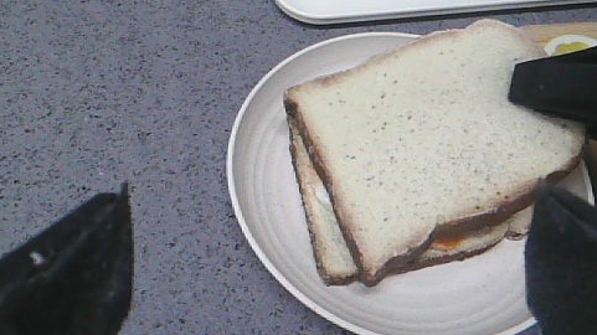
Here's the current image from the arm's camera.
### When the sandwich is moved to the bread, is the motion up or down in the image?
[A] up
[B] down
A

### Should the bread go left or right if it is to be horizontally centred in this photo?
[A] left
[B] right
A

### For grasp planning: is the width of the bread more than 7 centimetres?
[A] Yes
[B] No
A

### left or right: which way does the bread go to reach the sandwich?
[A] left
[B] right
A

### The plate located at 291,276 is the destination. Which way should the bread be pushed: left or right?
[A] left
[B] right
A

